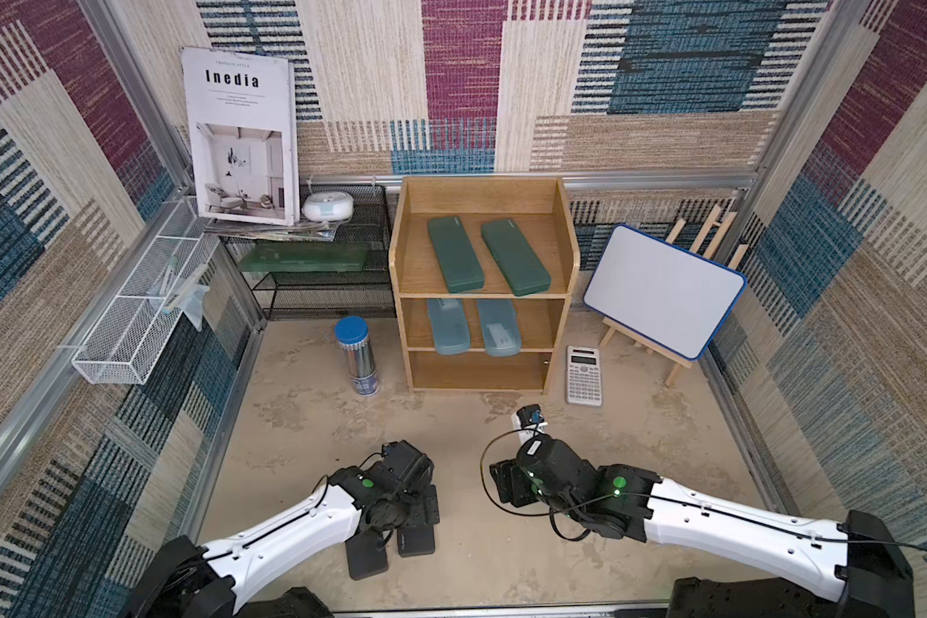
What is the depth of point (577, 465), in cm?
58.1
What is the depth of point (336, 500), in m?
0.572
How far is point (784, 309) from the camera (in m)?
0.923
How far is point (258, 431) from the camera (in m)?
1.018
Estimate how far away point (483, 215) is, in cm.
95.1
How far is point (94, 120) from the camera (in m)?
0.722
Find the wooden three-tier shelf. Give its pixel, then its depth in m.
(485, 268), 0.855 m
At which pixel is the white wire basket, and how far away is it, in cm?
(122, 344), 71.8 cm
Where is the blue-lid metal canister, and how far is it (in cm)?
(351, 333), 92.0 cm
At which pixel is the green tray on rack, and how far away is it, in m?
(263, 255), 1.012 m
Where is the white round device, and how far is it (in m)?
(325, 206), 0.890 m
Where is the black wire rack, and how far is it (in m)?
(277, 294), 1.186 m
